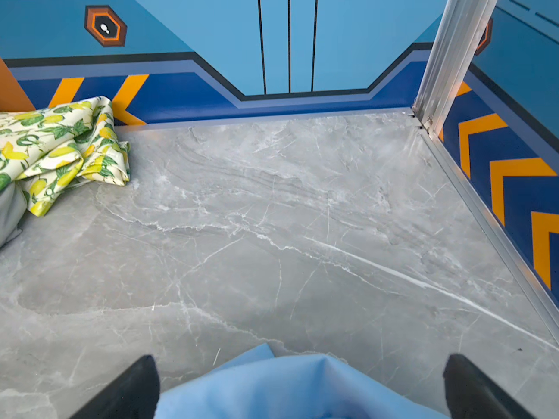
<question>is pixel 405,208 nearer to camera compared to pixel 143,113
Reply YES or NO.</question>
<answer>YES</answer>
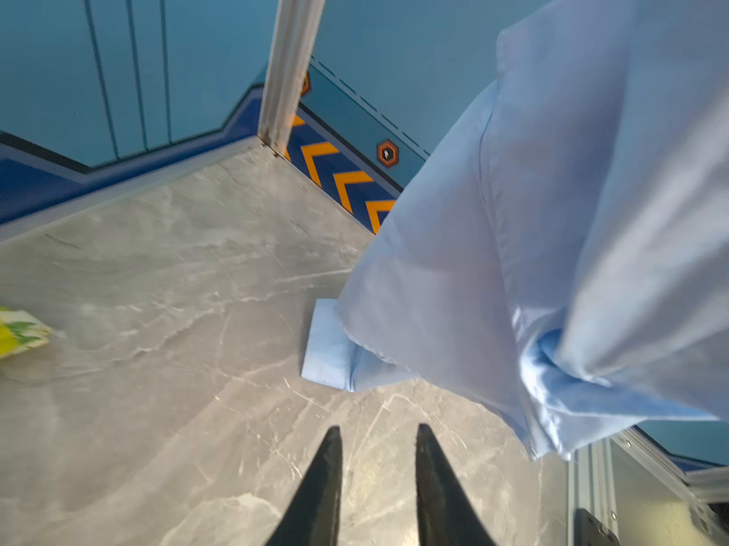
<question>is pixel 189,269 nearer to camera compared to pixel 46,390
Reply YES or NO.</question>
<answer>NO</answer>
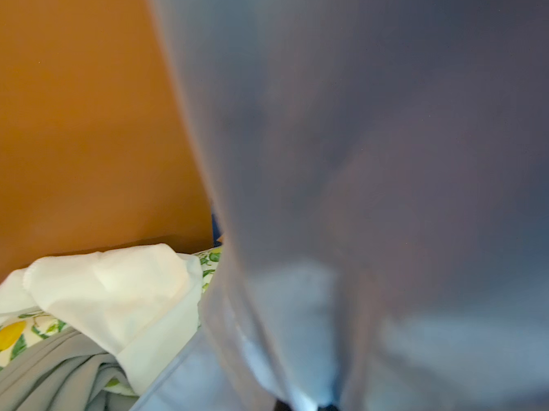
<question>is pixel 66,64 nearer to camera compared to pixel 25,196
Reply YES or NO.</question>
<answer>YES</answer>
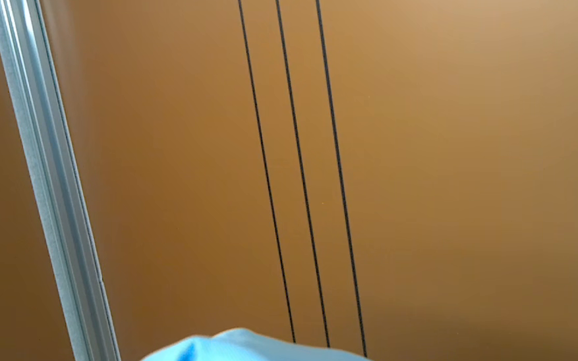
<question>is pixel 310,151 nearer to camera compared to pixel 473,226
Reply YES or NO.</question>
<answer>NO</answer>
